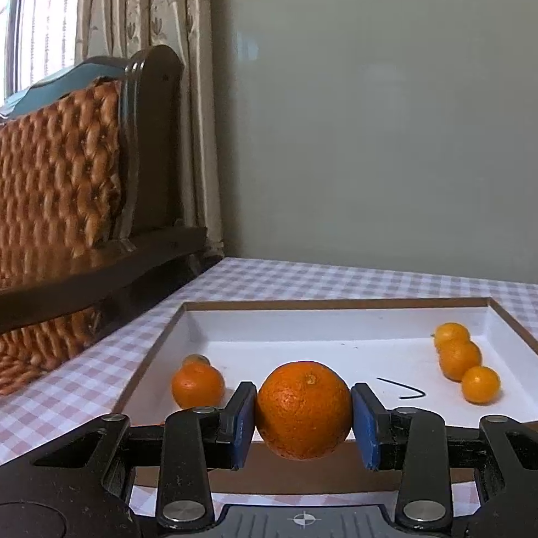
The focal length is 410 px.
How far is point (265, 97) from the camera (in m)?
0.658
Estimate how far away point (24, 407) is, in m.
0.300
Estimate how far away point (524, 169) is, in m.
0.550
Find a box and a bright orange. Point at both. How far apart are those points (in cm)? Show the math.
Box: at (379, 341), depth ≈ 41.2 cm
Bright orange: at (303, 403), depth ≈ 13.1 cm
Gap in the image plane ≈ 7.8 cm
Depth gap = 41.2 - 13.1 = 28.1 cm
Distance = sqrt(gap in the image plane^2 + depth gap^2) = sqrt(7.8^2 + 28.1^2) = 29.2 cm
